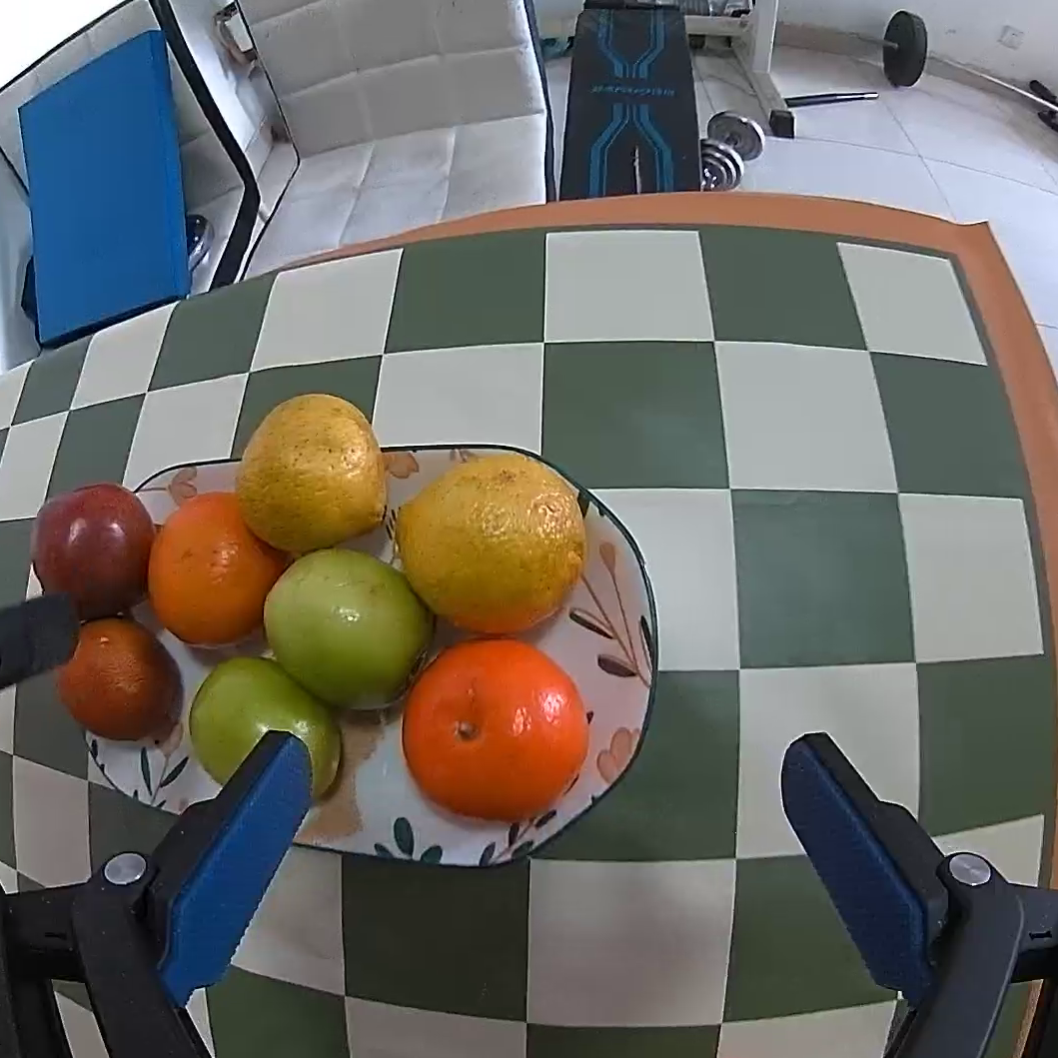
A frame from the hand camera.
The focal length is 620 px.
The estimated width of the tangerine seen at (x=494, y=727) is 5.9 cm.
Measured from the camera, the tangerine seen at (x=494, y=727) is 18.0 cm away.
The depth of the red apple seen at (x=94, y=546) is 20.2 cm.
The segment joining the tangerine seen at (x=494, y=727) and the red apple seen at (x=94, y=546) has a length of 17.8 cm.
